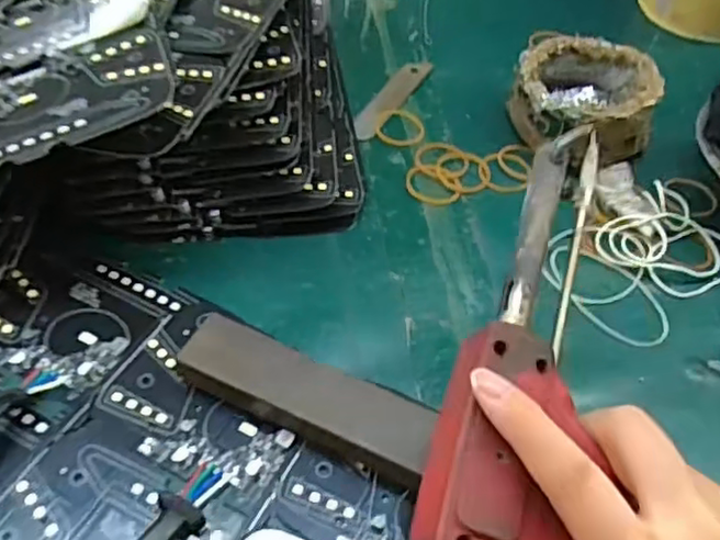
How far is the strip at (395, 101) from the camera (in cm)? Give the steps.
Opposite edges: (427, 62), (358, 140)
Real size ≈ 6.7 cm
Size in the image = √((427 - 358)² + (140 - 62)²) = 104 px
Focal length ≈ 720 px
Distance = focal length · real size / size in the image = 720 · 6.7 / 104 = 46.4 cm
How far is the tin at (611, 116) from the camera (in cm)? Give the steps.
Opposite edges: (518, 56), (663, 96)
Real size ≈ 9.3 cm
Size in the image = √((663 - 518)² + (96 - 56)²) = 150 px
Distance = focal length · real size / size in the image = 720 · 9.3 / 150 = 44.6 cm
